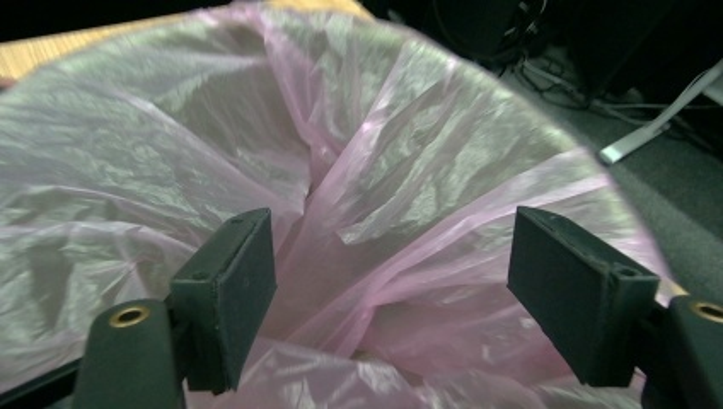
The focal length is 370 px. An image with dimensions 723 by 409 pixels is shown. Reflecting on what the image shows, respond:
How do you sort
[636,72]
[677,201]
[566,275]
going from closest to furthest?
[566,275]
[677,201]
[636,72]

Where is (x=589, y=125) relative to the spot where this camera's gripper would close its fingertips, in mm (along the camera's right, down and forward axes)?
(983, -351, 1488)

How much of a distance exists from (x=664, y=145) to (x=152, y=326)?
207.0 centimetres

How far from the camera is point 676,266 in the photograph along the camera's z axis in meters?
1.235

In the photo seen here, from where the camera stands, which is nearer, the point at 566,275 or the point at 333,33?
the point at 566,275

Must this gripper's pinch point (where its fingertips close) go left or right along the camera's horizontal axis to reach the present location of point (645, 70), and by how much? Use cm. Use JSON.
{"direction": "right", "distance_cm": 121.9}

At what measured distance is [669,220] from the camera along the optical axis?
135.3 centimetres

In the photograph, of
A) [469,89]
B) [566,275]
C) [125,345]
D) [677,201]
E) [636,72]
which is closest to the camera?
[125,345]

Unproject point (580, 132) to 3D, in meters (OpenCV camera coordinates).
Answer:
(0.933, -0.307, 1.565)

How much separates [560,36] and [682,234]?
1.051 metres

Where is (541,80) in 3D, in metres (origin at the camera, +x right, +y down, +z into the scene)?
(0.843, -0.576, 1.721)

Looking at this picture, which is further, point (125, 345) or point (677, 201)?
point (677, 201)

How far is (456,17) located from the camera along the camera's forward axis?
143.6cm

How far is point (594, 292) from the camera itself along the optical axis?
0.228 feet

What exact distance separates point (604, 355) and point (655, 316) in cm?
1.1

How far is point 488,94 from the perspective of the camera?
0.536 feet

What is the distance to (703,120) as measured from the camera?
1588 millimetres

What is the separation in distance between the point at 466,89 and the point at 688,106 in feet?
6.563

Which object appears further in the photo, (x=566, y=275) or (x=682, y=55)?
(x=682, y=55)

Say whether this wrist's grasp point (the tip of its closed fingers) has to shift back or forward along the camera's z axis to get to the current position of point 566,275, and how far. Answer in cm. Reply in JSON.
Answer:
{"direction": "back", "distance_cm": 3.4}

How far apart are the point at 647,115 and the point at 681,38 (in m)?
0.339

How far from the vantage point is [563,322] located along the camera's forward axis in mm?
79

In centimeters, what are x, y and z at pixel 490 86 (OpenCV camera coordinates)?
(5.7, -5.2, 16.3)

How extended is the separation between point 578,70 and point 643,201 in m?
0.644

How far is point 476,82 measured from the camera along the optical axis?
6.47 inches

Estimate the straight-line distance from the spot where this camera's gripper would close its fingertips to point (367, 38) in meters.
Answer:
0.098

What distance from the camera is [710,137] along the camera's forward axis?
1.607 meters
